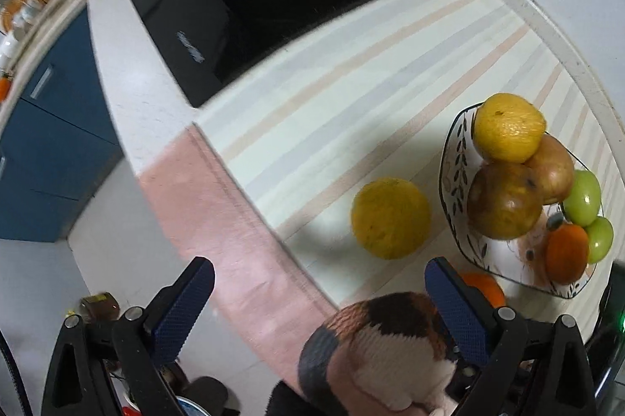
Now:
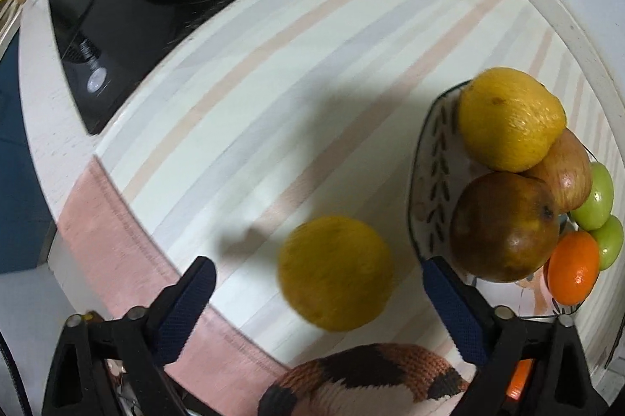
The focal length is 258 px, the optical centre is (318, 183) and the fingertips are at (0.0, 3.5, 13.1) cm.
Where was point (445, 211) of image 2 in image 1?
[464, 191]
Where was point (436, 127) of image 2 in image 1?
[459, 132]
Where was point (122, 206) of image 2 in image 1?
[218, 164]
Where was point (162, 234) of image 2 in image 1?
[253, 189]
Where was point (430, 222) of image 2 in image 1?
[454, 196]
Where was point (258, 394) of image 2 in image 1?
[306, 336]
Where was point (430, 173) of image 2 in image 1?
[455, 163]
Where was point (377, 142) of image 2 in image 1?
[419, 140]
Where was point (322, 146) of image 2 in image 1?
[382, 139]
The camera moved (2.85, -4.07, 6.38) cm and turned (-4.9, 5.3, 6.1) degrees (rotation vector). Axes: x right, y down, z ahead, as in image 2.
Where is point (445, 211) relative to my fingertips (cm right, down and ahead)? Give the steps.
In image 1: (464, 191)
Lens distortion: noticeable, but triangulation still works here
Corrected for the turn = (464, 191) rotated by (4.9, -5.3, -6.1) degrees = (433, 155)
Shift in y = 155 - 211 = -56 px
Pixels from centre = 155 - 183 = -28 px
Depth = (focal length * move down - pixels from centre * move ahead) / shift = (258 * (-4.07) - (-28) * 6.38) / (-56) = (-1050.06 - (-178.64)) / (-56) = -871.42 / (-56) = 15.6 cm
Right of the camera ≈ 8.5 cm
Down from the camera ≈ 1.9 cm
From the fingertips = (right, down, depth) - fingertips = (8.5, 1.9, 15.6) - (0.0, 3.5, 13.1) = (8.5, -1.6, 2.5) cm
Would the fingertips close on that exact spot? no
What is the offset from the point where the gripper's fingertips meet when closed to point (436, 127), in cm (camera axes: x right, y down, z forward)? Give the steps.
In image 1: (459, 132)
Lens distortion: too large to triangulate
Estimated depth ≈ 13.8 cm
Right of the camera ≈ 6.9 cm
Down from the camera ≈ -3.3 cm
From the fingertips = (right, down, depth) - fingertips = (6.9, -3.3, 13.8) - (0.0, 3.5, 13.1) = (6.9, -6.8, 0.7) cm
Would the fingertips close on that exact spot? no
